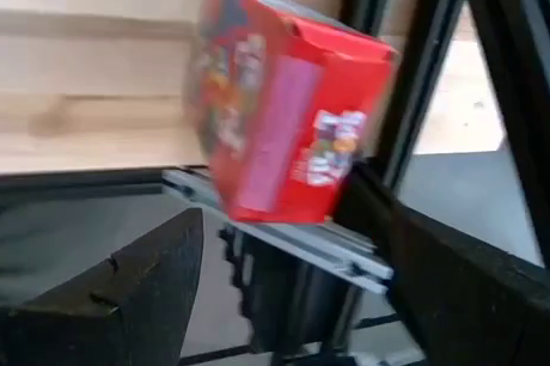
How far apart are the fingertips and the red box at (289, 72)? About 4 cm
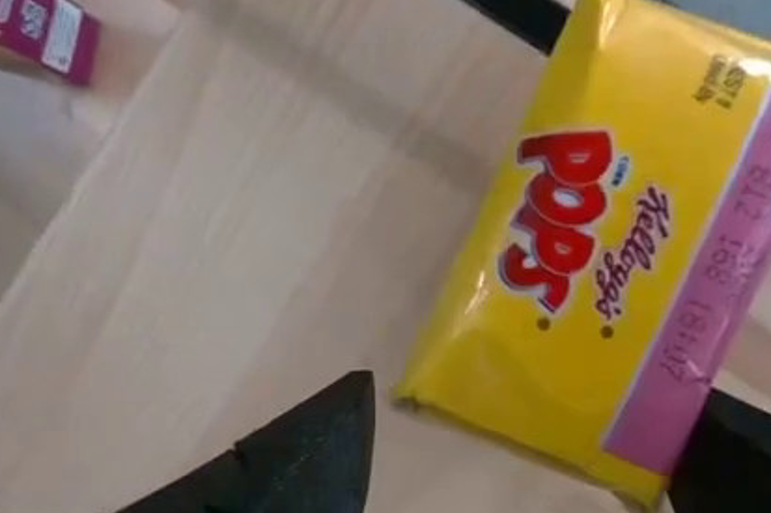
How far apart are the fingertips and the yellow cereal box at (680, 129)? About 5 cm
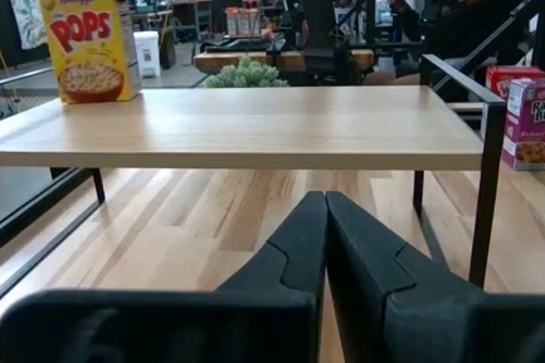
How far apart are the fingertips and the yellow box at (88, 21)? About 34 cm
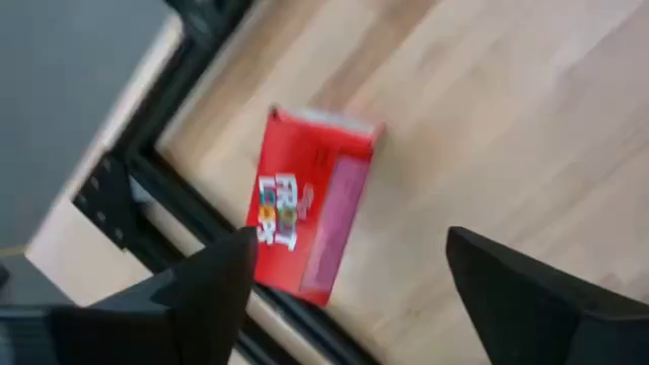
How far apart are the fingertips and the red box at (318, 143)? About 4 cm
